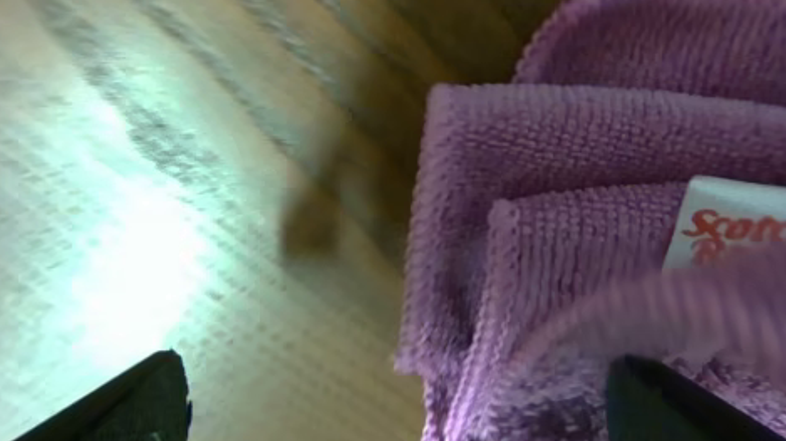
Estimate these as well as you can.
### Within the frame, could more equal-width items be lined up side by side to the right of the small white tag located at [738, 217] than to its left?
no

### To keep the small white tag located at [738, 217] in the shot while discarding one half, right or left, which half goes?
left

